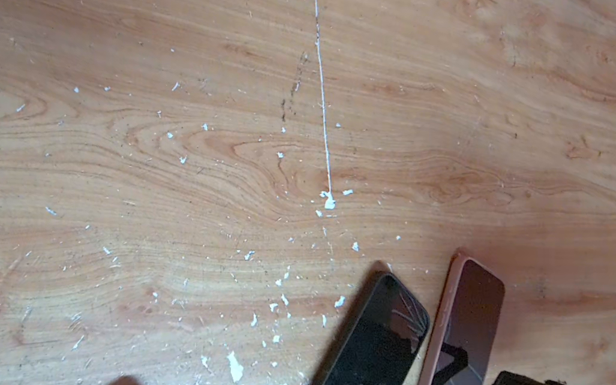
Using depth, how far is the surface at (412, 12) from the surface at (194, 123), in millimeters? 248 millimeters
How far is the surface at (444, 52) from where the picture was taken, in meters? 0.434 meters
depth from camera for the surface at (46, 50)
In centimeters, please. 21.1 centimeters
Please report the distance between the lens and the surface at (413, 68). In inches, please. 16.0 inches
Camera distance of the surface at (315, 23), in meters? 0.338 meters
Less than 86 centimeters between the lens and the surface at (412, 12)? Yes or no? yes
